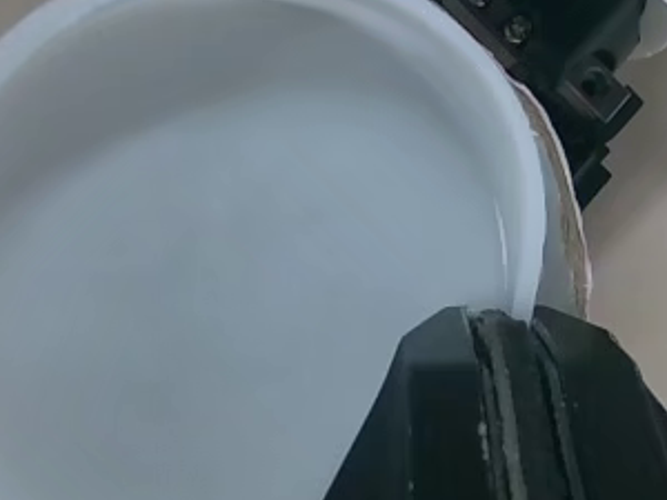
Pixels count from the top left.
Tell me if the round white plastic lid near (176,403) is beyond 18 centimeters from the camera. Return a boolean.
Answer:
False
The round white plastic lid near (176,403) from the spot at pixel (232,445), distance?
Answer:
0.8 centimeters.
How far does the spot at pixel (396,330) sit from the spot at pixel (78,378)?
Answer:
3.7 centimeters.
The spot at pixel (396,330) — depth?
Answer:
10.3 centimeters.
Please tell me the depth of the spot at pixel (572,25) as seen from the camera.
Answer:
15.5 centimeters.
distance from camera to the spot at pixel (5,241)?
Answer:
10.2 centimeters.
